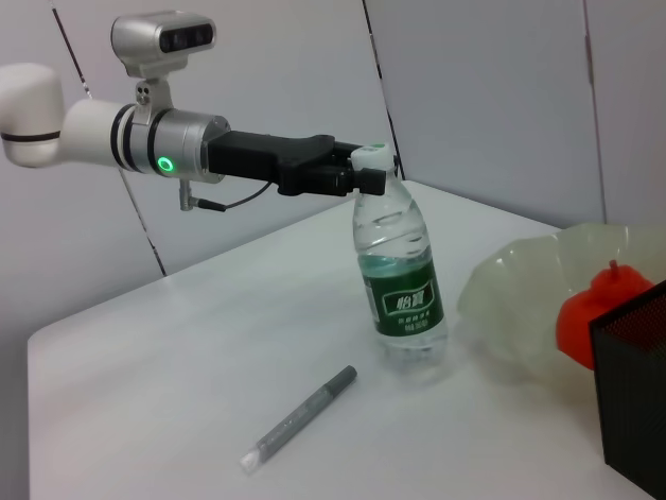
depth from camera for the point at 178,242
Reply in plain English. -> Roughly 924 mm from the viewpoint.
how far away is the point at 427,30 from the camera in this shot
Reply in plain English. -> It's roughly 831 mm from the lens.
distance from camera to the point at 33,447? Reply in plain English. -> Maybe 610 mm.
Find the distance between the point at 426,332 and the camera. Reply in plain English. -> Approximately 502 mm.
